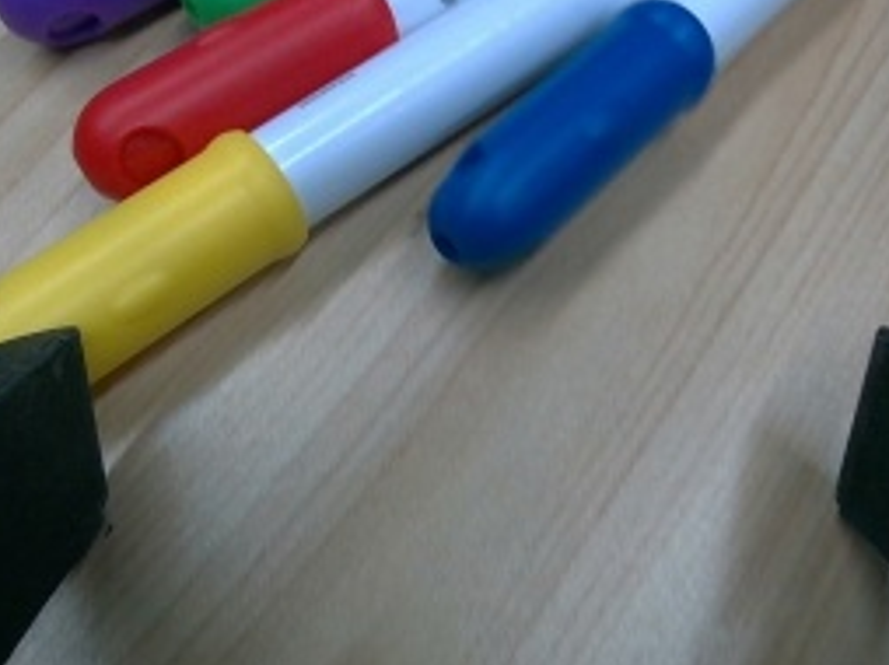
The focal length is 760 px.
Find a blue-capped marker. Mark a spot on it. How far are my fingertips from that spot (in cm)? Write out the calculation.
Where the fingertips would meet: pixel (484, 391), depth ≈ 11.2 cm
Blue-capped marker: pixel (537, 162), depth ≈ 9.7 cm
Ahead = object depth − fingertip depth = 9.7 − 11.2 = -1.5 cm
Right of the fingertips ≈ 0.5 cm
Down from the fingertips ≈ -2.9 cm
Distance = √(ahead² + right² + down²) = √((-1.5)² + 0.5² + (-2.9)²) = 3.3 cm
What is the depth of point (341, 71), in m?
0.106
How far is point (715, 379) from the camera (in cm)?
10.1
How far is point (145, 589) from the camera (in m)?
0.090
